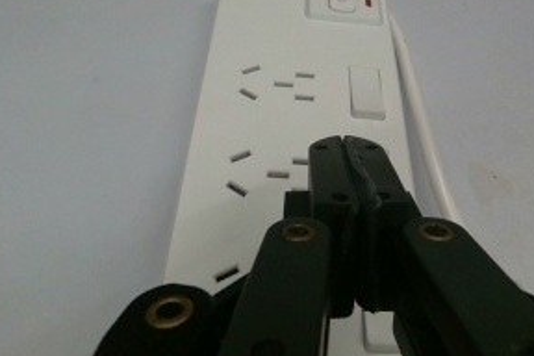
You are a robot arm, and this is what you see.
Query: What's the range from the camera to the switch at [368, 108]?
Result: 16.6 cm
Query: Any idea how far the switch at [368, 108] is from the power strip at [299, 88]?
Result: 3.0 cm
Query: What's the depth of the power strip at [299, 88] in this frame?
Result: 17.1 cm
